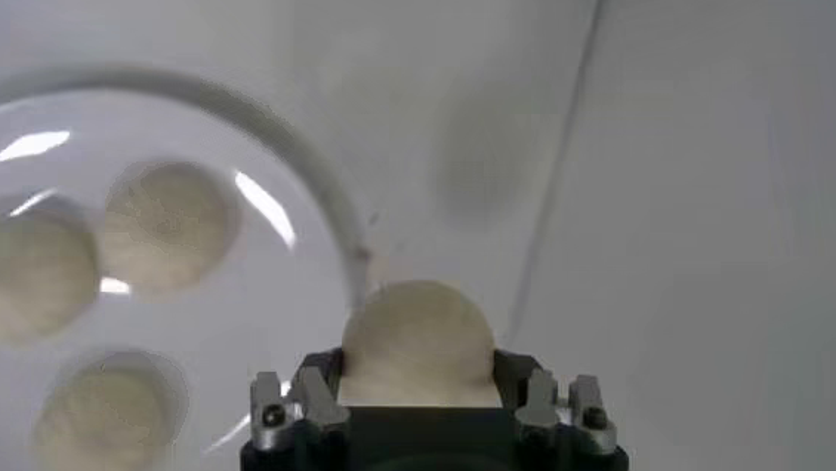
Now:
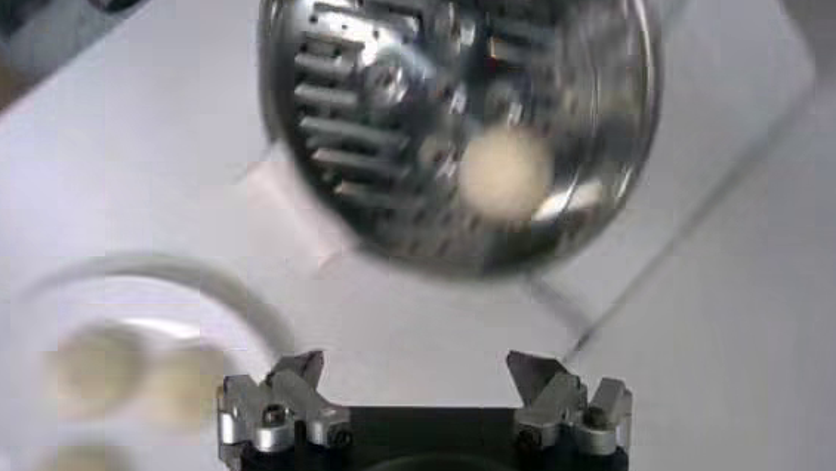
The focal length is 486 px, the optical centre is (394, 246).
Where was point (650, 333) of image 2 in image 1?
[637, 57]
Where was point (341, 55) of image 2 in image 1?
out of view
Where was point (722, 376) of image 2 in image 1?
[748, 46]
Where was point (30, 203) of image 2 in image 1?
out of view
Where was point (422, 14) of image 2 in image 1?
out of view
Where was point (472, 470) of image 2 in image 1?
on the gripper
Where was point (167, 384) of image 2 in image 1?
[46, 289]
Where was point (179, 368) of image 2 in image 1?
[54, 263]
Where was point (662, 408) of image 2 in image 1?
[678, 119]
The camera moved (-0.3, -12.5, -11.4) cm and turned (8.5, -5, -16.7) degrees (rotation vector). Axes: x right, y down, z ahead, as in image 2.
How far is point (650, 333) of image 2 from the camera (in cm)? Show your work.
Match in image 1: (637, 57)
Lens distortion: small
Without the rotation = (637, 57) rotated by (-8.5, 5, 16.7) degrees = (718, 211)
Parallax in y = 211 - 333 = -122 px
Pixels from centre = 211 - 246 = -35 px
Depth = (focal length * move down - pixels from centre * move ahead) / parallax = (486 * (-12.5) - (-35) * (-11.4)) / (-122) = (-6075 - 399) / (-122) = -6474 / (-122) = 53.1 cm
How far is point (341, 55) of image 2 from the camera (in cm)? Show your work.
Match in image 1: out of view, so can't triangulate
Depth by eye ≈ 38.1 cm
